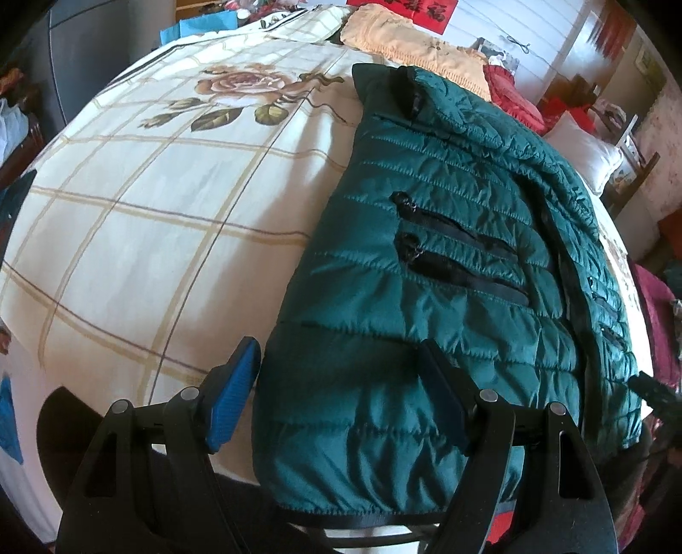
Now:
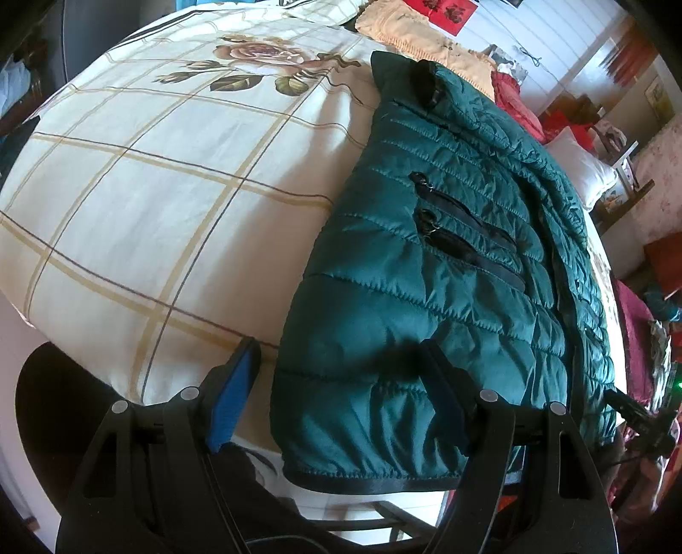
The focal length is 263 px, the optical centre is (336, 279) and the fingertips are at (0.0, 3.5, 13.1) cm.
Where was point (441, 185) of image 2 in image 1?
[428, 201]
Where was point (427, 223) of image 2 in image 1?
[410, 249]
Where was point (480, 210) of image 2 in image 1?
[474, 221]
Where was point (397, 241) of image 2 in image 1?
[373, 275]
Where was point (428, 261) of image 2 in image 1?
[408, 293]
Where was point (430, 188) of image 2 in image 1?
[413, 207]
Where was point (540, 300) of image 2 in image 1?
[546, 310]
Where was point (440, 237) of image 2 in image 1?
[426, 261]
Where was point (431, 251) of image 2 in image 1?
[414, 279]
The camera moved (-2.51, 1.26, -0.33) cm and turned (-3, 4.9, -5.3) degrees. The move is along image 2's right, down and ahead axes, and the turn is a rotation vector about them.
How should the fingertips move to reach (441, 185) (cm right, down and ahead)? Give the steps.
Same point in image 1: (428, 201)
Lens distortion: too large to triangulate
Estimated depth: about 18.5 cm
Right of the camera: about 8.2 cm
Down from the camera: about -7.3 cm
Offset = (right, down, depth) - fingertips = (8.2, -7.3, 18.5) - (0.0, 3.5, 13.1) = (8.2, -10.8, 5.4) cm
Between the fingers? no
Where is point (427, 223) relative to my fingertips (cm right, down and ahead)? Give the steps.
Same point in image 1: (410, 249)
Lens distortion: too large to triangulate
Estimated depth: about 15.7 cm
Right of the camera: about 5.7 cm
Down from the camera: about -3.5 cm
Offset = (right, down, depth) - fingertips = (5.7, -3.5, 15.7) - (0.0, 3.5, 13.1) = (5.7, -7.0, 2.6) cm
Between the fingers? no
